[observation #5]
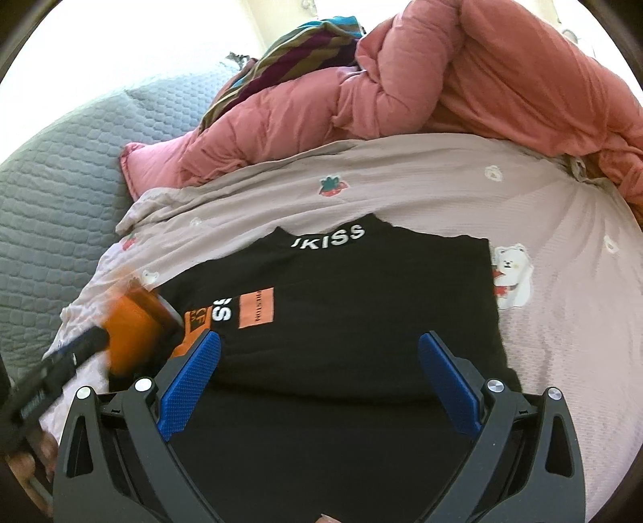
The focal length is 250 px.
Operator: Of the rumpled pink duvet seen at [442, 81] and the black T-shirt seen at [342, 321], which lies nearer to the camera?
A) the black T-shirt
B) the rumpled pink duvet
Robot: A
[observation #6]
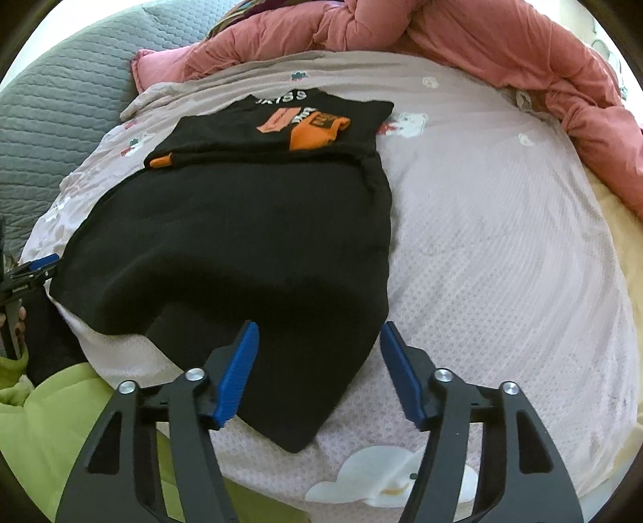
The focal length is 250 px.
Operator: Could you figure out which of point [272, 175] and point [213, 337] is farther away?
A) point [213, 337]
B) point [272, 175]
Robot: B
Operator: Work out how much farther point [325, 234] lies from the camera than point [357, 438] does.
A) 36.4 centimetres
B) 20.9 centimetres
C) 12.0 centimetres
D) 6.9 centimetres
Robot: D
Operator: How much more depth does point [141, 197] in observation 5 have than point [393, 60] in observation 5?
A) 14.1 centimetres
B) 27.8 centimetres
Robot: B
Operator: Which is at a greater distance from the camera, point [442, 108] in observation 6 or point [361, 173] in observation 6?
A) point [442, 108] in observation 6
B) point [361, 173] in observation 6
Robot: A
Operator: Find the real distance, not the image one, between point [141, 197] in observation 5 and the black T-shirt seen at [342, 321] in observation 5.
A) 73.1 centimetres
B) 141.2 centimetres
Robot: A
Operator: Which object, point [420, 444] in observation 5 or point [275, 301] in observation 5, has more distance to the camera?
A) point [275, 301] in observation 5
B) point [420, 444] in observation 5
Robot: A
